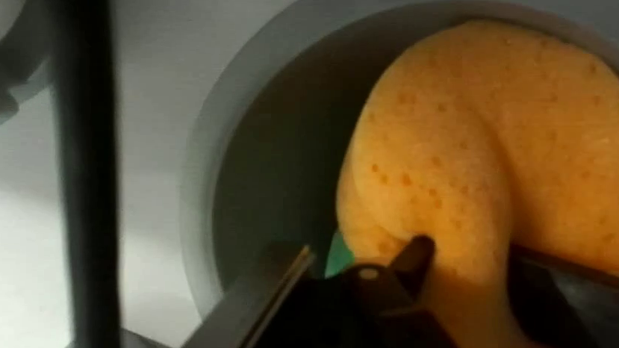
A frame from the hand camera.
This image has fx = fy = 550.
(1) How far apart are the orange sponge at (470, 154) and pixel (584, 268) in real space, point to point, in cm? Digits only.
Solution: 3.7
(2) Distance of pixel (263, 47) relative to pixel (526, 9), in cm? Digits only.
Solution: 6.9
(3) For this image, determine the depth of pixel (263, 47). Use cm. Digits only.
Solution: 15.3
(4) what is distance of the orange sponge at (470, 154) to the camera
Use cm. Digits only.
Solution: 12.6
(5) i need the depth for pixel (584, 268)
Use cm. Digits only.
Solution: 12.0
